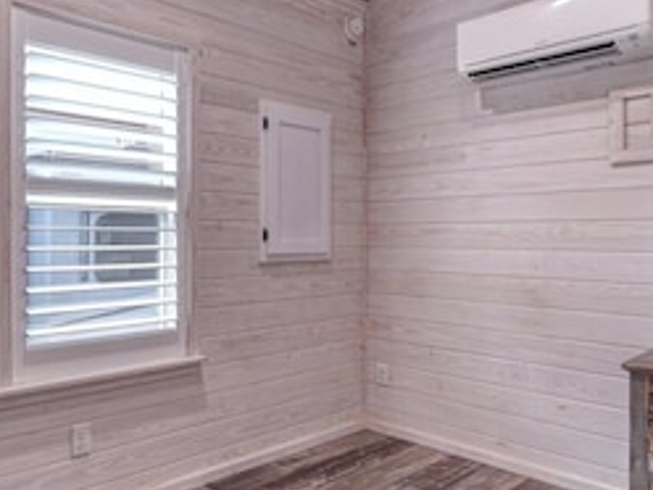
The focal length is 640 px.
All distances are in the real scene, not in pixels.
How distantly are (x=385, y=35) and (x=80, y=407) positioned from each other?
8.12 ft

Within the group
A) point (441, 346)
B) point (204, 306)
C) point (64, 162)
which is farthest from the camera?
point (441, 346)

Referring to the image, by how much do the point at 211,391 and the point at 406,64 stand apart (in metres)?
1.98

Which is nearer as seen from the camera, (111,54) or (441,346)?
(111,54)

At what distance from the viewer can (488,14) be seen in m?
3.09

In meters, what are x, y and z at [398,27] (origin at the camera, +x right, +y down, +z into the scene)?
(0.37, -1.17, 3.52)

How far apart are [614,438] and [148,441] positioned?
195 centimetres

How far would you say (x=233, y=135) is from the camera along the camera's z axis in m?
2.95

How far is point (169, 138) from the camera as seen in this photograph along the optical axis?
267cm

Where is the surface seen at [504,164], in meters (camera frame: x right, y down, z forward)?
(0.82, -0.38, 3.11)

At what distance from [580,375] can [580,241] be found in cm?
58

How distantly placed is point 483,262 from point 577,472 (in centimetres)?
102

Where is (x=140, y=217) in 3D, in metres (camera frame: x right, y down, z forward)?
(-0.77, -0.11, 2.58)

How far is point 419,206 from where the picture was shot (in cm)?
344

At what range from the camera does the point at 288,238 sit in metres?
3.20

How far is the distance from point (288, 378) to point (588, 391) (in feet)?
4.53

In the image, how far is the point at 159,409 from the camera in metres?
2.68

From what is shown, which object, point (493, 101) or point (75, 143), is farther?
point (493, 101)

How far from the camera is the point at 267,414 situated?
3.14 meters

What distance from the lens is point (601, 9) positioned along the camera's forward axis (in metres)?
2.62

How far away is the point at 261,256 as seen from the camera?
3095 mm

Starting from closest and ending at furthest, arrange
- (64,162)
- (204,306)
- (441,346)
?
1. (64,162)
2. (204,306)
3. (441,346)

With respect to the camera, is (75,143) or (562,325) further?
(562,325)
